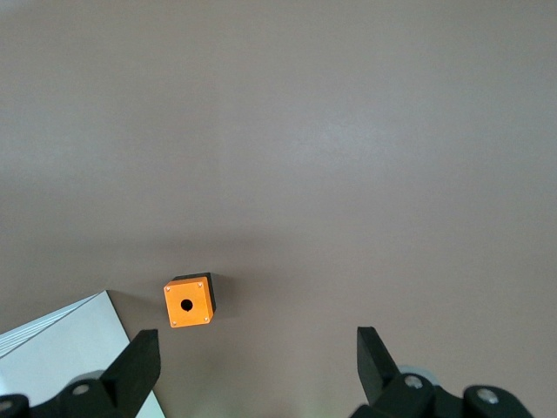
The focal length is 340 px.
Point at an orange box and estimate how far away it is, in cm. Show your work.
Pixel: (188, 295)
Edge pixels: (166, 304), (214, 296)
Apparent size = sqrt((214 - 166)**2 + (304 - 296)**2) = 49 px
Actual size ~ 8.4 cm
Depth = focal length * actual size / apparent size = 340 * 8.4 / 49 = 58.3 cm
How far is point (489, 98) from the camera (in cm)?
61.2
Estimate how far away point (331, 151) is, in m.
0.63
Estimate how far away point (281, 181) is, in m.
0.64
